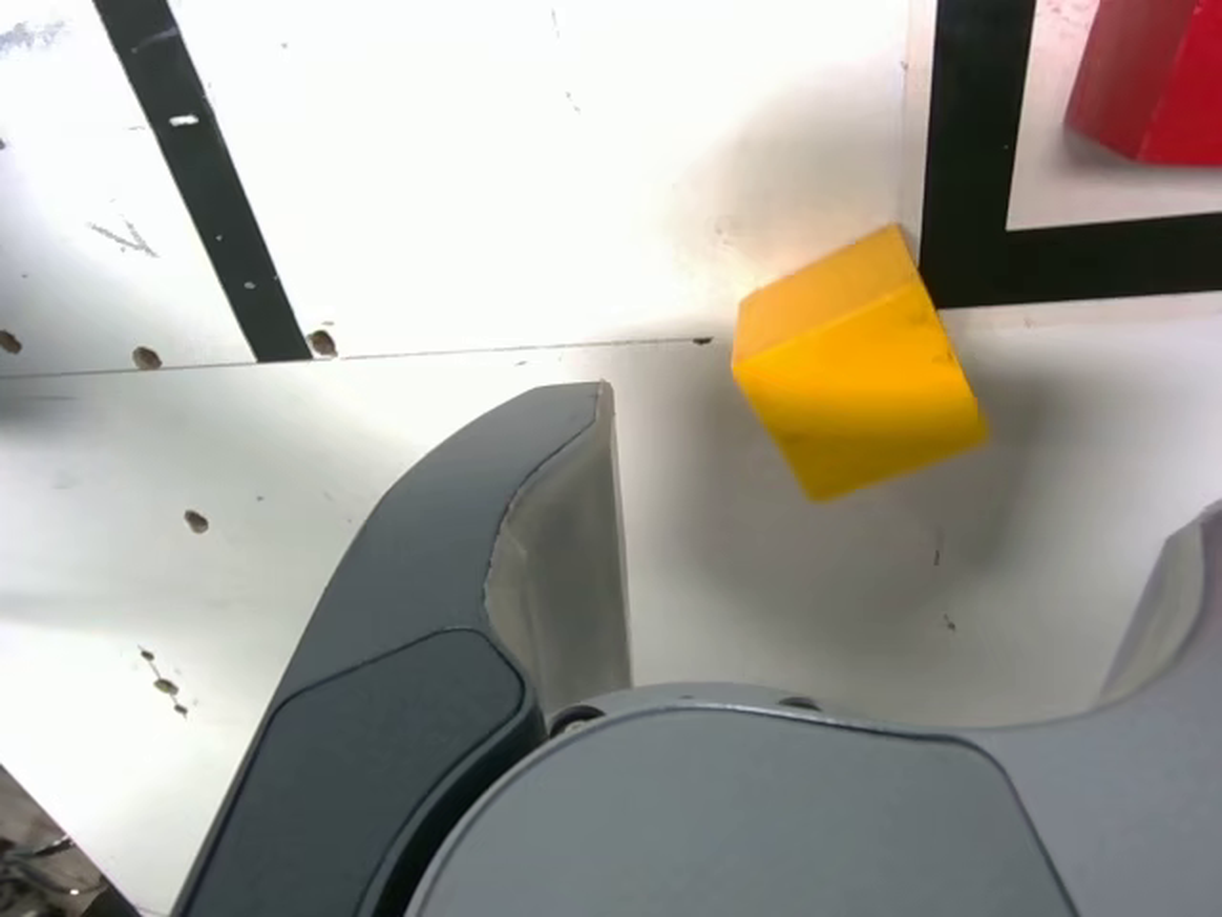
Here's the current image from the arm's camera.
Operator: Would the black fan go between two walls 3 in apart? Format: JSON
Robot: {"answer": null}
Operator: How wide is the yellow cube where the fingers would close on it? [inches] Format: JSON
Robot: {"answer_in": 1.5}
